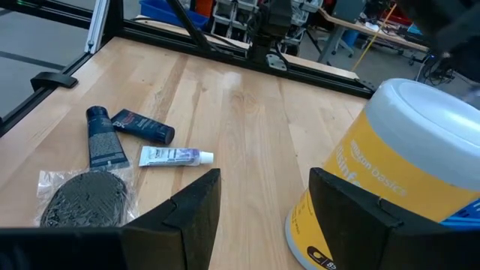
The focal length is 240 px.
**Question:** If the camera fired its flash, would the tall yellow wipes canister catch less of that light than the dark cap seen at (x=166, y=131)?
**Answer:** No

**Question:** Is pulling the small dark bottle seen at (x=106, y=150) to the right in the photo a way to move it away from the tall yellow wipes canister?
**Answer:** No

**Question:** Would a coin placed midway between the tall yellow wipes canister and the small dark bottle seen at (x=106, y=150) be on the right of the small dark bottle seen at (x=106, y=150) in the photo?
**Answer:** Yes

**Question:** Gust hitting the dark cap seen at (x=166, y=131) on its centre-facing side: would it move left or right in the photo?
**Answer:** Left

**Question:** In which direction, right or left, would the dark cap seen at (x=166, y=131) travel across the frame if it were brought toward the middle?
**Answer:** Right

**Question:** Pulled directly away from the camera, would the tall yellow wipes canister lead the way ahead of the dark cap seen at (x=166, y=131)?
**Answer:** No

